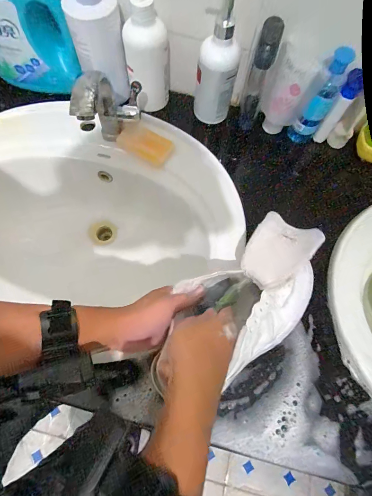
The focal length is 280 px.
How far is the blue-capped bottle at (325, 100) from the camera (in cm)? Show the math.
Endpoints: (352, 48), (295, 142)
True size ≈ 18.4 cm
Size in pixels = √((352 - 295)² + (142 - 48)²) = 110 px
Distance from the camera = focal length · true size / size in pixels = 280 · 18.4 / 110 = 46.8 cm
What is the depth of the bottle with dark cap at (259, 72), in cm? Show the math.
Endpoints: (277, 16), (240, 127)
True size ≈ 20.3 cm
Size in pixels = √((277 - 240)² + (127 - 16)²) = 117 px
Distance from the camera = focal length · true size / size in pixels = 280 · 20.3 / 117 = 48.6 cm
